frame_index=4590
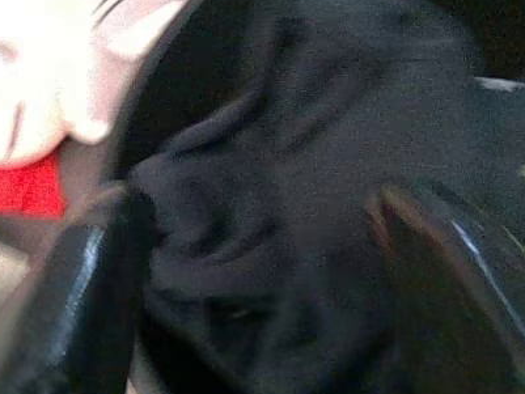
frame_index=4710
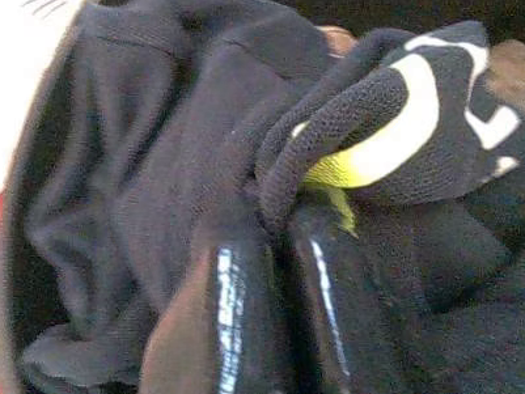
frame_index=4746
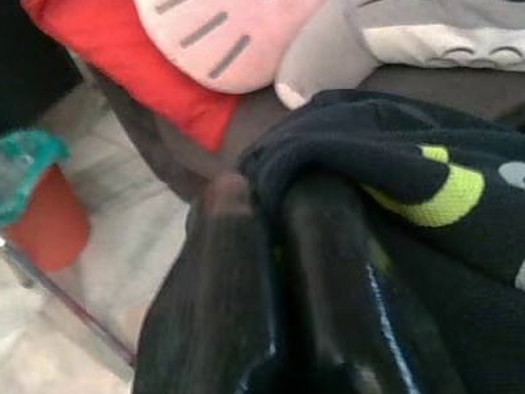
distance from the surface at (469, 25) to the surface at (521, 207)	22.9 inches
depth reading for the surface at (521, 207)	3.5 inches
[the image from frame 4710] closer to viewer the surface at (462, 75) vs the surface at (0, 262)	the surface at (462, 75)
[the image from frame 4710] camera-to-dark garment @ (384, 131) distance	3.6 inches
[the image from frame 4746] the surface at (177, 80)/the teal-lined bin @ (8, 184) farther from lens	the teal-lined bin @ (8, 184)
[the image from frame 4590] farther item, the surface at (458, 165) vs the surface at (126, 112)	the surface at (126, 112)
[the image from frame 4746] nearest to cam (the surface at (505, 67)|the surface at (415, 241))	the surface at (415, 241)
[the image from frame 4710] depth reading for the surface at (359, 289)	2.7 inches
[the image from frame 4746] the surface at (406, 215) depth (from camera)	3.5 inches
